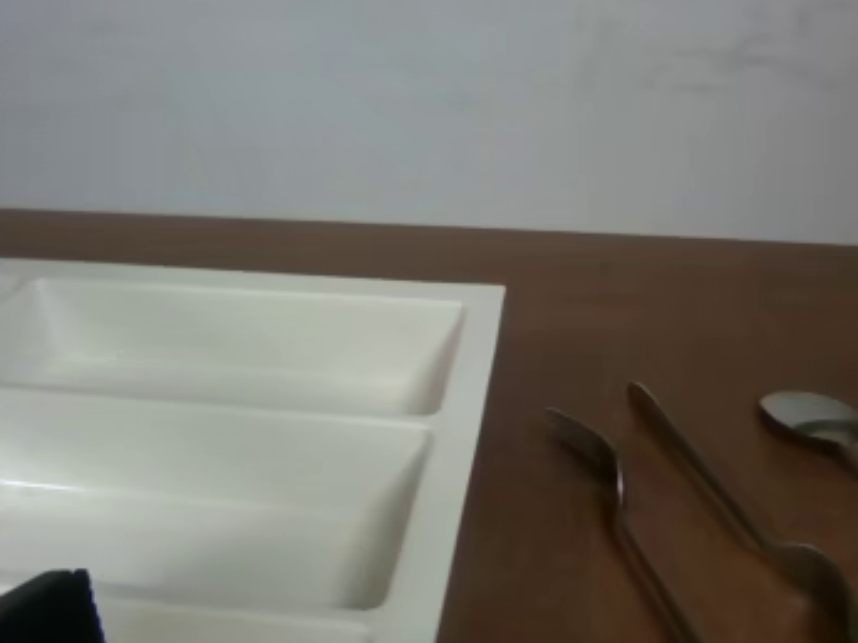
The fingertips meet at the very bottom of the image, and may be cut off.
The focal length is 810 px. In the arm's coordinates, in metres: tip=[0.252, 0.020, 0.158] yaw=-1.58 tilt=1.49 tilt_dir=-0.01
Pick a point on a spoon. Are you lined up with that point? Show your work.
Spoon: pixel (819, 420)
Where the gripper would land if lowered vertically: below the image
Gap right in the image ≈ 0.173 m
Gap up in the image ≈ 0.261 m
Image right, in the arm's axes = (cos(yaw), sin(yaw)) = (cos(-1.58), sin(-1.58)) = (-0.009, -1.000)
Image up, in the arm's axes = (-sin(yaw), cos(yaw)) = (1.000, -0.009)
Move = gap right × image right + gap up × image up = 0.173 × (-0.009, -1.000) + 0.261 × (1.000, -0.009) = (0.259, -0.175) m
Target = tip + move = (0.252, 0.020) + (0.259, -0.175) = (0.511, -0.155) m
Distance to move = √(0.259² + (-0.175)²) = 0.313 m
Lined up (within 0.02 m)? 0.313 ≥ 0.02, so no
